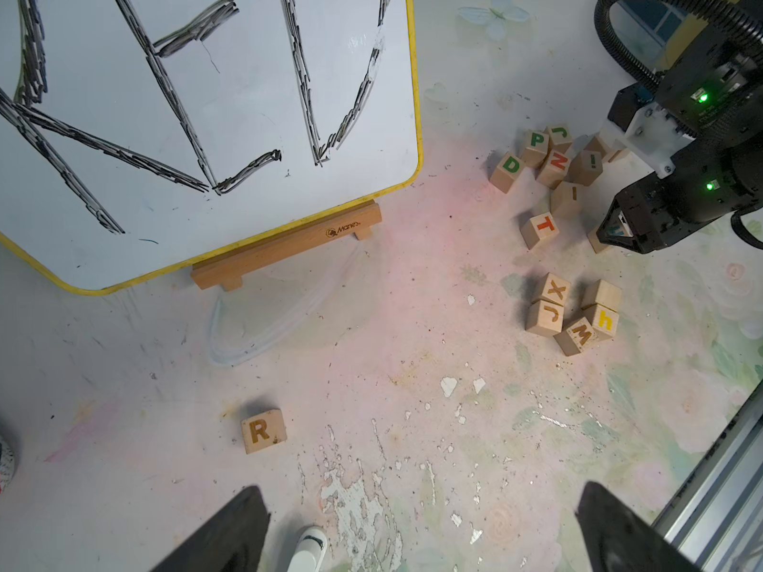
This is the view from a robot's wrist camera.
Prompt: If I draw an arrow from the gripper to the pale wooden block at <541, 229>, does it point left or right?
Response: Right.

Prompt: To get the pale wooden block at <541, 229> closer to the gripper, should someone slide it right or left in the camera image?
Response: Left.

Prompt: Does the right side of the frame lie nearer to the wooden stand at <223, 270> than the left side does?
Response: No.

